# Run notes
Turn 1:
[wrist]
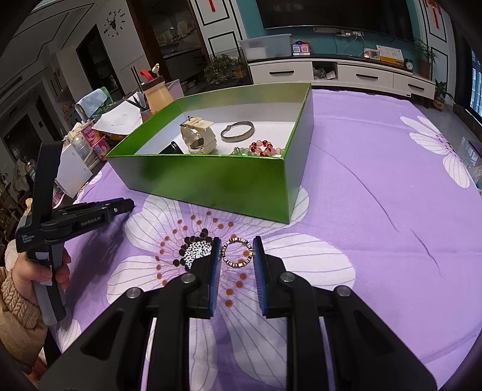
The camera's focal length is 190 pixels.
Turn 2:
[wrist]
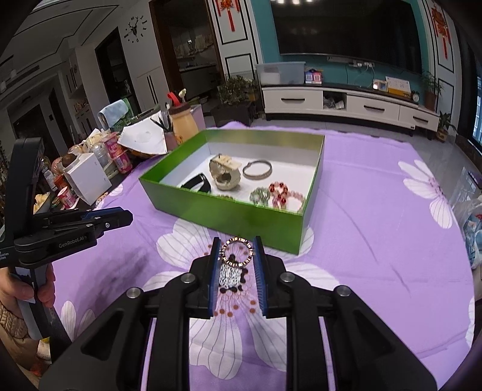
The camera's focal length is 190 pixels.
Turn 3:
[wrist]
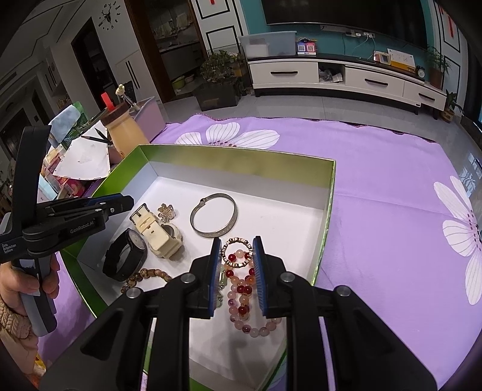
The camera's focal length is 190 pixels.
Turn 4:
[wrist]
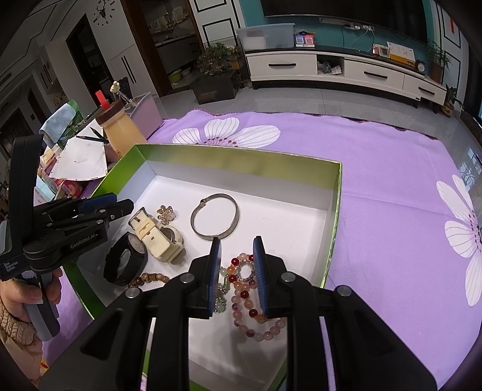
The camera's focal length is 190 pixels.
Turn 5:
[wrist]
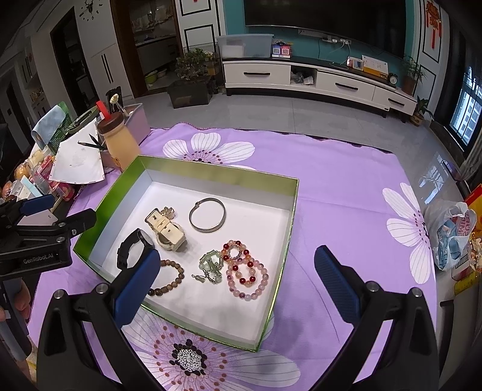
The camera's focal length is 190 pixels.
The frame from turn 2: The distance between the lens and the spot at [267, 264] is 9cm.
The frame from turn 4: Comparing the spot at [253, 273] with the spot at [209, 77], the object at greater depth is the spot at [209, 77].
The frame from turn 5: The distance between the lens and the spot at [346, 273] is 8cm.
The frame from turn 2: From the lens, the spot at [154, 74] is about 214cm away.
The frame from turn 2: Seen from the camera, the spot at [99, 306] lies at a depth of 18cm.
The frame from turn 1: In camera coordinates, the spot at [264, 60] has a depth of 137cm.
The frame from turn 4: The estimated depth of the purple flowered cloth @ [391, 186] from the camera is 18cm.
